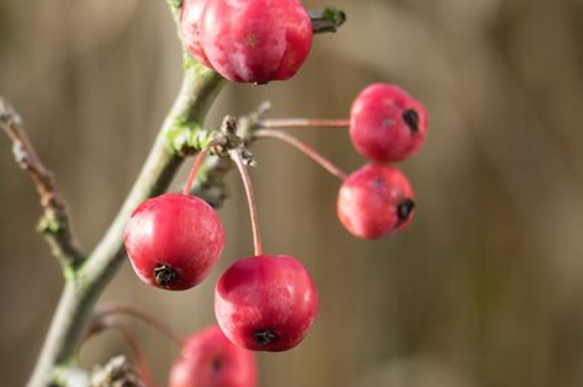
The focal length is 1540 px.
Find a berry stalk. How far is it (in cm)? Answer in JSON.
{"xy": [249, 197], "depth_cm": 21.2}
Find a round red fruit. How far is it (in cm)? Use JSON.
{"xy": [245, 25], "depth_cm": 18.9}
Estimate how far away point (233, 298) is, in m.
0.21
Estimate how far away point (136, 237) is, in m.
0.20
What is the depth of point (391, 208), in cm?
23.4
